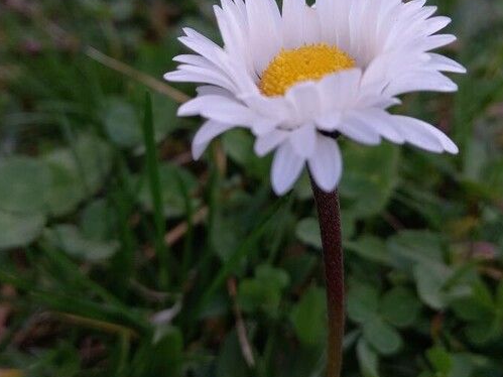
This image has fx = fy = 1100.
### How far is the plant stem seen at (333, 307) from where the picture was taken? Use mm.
96 mm.

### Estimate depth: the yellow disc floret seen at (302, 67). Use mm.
94 mm.

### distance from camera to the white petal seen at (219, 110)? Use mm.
87 mm.

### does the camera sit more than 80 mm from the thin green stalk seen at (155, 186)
Yes.

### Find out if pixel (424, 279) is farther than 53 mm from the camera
Yes.

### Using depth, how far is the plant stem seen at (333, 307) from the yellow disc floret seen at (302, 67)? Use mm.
21 mm.

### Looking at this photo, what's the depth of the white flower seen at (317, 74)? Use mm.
93 mm.

